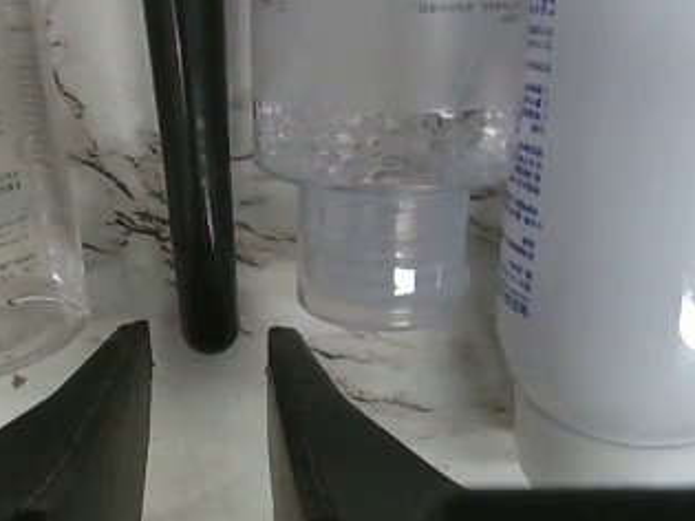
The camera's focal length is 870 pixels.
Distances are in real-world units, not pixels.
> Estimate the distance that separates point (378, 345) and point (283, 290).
Roughly 0.022 meters
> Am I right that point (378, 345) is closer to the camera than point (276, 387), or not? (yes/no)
No
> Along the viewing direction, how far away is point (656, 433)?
Roughly 0.139 meters
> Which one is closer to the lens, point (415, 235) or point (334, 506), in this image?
Point (334, 506)
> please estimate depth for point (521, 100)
Roughly 0.128 meters
